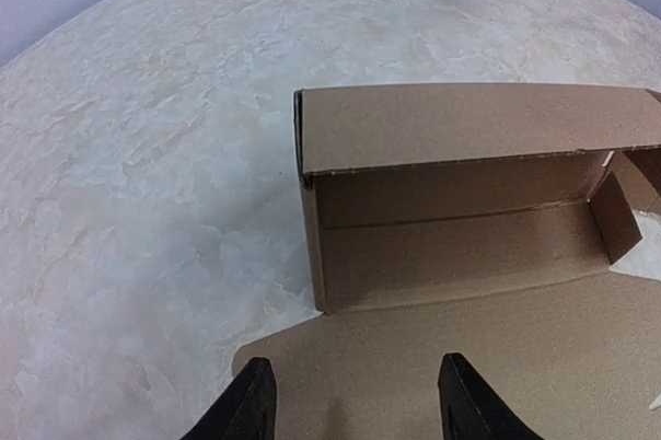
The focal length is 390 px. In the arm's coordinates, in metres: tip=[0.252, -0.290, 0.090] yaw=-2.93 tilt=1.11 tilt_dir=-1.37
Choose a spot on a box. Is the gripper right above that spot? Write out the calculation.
Box: at (467, 213)
Where the gripper would land: (354, 400)
Gap right in the picture ≈ 0.068 m
Gap up in the picture ≈ 0.100 m
Picture right, in the arm's axes = (cos(yaw), sin(yaw)) = (cos(-2.93), sin(-2.93)) = (-0.978, -0.210)
Picture up, in the arm's axes = (-sin(yaw), cos(yaw)) = (0.210, -0.978)
Move = gap right * picture right + gap up * picture up = 0.068 * (-0.978, -0.210) + 0.100 * (0.210, -0.978) = (-0.046, -0.112) m
New position = tip + move = (0.252, -0.290) + (-0.046, -0.112) = (0.206, -0.402) m
Length of the move = sqrt((-0.046)^2 + (-0.112)^2) = 0.121 m
Lined up (within 0.02 m)? 0.121 >= 0.02, so no
